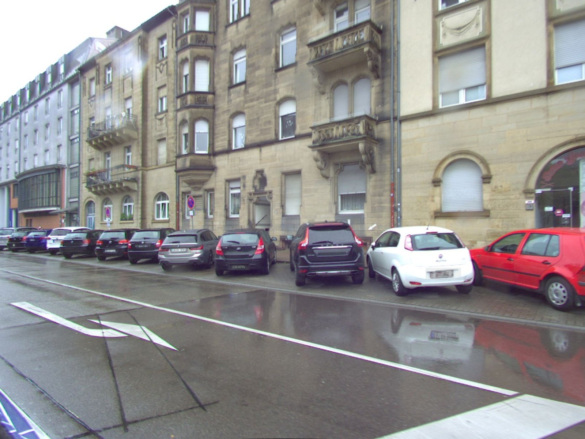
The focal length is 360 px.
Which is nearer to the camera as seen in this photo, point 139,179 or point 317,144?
point 317,144

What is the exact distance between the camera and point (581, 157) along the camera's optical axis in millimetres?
11207

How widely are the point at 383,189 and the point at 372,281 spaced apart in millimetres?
5741

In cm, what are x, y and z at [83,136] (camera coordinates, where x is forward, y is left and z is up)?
(3300, 1907, 735)

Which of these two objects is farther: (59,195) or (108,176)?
(59,195)

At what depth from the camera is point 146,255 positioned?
15248mm

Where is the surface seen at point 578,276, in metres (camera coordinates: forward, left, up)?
(6.34, -4.90, -0.95)

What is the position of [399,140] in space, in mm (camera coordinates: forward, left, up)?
(14401, -4204, 3008)

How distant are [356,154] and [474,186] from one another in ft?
15.6

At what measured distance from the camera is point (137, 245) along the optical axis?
50.2 feet

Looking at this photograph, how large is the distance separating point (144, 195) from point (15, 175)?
3239 centimetres

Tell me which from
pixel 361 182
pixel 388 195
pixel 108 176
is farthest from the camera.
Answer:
pixel 108 176

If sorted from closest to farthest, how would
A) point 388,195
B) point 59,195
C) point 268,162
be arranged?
point 388,195 < point 268,162 < point 59,195

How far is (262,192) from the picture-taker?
752 inches

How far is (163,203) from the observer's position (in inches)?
1003

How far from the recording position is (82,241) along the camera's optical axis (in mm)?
18475

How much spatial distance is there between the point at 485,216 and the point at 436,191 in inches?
71.5

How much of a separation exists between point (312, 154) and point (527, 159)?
25.6 feet

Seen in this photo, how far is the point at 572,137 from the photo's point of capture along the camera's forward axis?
11036 mm

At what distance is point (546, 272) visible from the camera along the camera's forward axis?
22.7 feet

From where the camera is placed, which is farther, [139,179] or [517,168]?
[139,179]

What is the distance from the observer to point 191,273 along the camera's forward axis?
499 inches

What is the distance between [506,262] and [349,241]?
339cm
